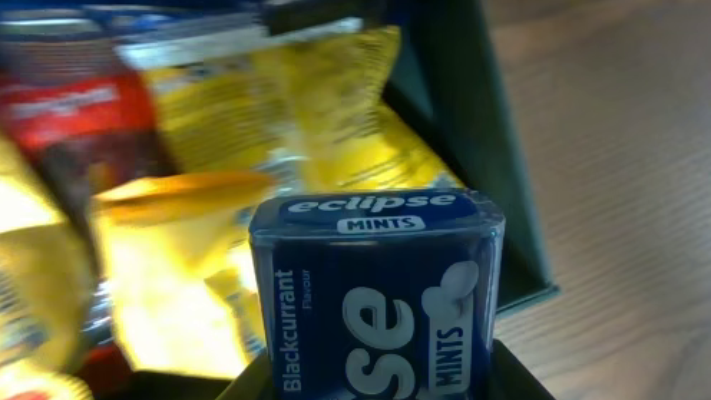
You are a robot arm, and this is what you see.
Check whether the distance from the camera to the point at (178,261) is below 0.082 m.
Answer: Nope.
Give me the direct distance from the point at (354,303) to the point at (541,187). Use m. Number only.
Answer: 0.189
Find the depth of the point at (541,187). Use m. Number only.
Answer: 0.231
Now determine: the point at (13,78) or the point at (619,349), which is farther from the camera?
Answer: point at (619,349)
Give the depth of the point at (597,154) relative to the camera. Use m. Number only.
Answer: 0.232
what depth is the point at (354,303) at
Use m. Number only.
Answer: 0.069
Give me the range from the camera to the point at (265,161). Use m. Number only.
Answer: 0.158
